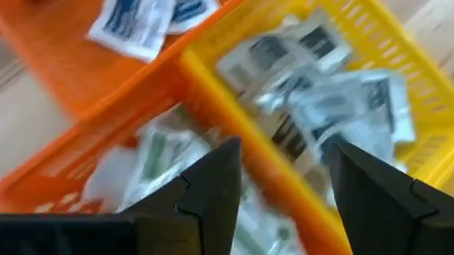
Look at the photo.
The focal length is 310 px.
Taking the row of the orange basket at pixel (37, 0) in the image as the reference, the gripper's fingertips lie below it.
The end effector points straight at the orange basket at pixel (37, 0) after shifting 0.161 metres left and 0.049 metres up.
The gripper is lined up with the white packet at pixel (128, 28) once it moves 0.102 metres left and 0.030 metres up.
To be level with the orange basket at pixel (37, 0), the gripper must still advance 0.123 metres.
